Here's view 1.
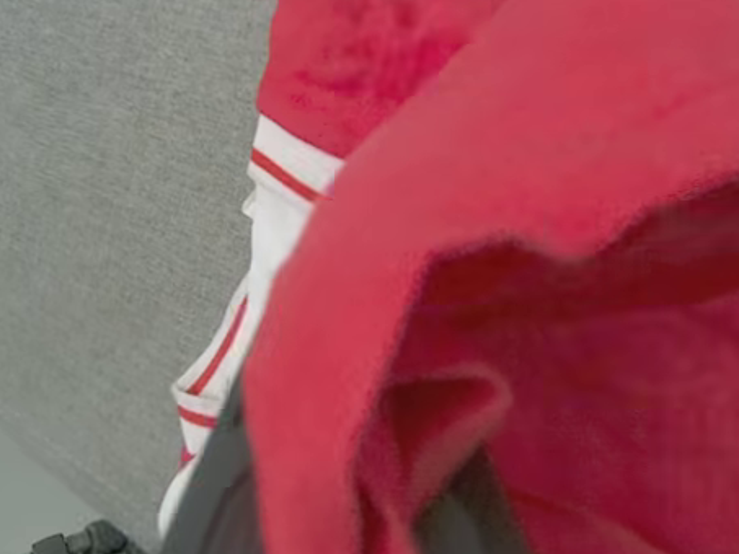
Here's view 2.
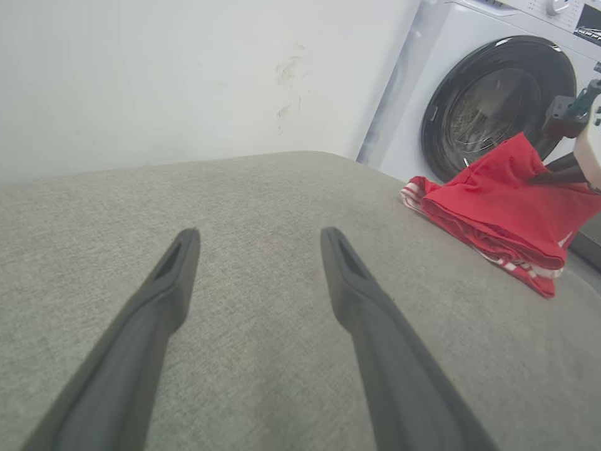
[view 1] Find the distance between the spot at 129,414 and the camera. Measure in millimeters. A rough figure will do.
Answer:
246 mm
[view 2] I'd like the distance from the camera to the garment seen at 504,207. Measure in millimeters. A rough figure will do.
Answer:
367 mm
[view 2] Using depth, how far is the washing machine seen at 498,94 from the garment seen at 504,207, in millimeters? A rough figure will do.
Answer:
828 mm
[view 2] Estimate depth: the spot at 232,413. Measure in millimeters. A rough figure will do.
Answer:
128 mm
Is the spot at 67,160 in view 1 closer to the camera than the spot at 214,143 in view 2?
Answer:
yes
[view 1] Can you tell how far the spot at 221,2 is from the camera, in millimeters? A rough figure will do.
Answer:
255 mm
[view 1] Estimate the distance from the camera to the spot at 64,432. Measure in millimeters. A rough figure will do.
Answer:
260 mm
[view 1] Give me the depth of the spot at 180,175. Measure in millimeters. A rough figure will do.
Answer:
251 mm
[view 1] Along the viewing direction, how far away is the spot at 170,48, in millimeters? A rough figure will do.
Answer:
263 mm
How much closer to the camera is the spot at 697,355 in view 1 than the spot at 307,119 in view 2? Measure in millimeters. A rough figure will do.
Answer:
686 mm
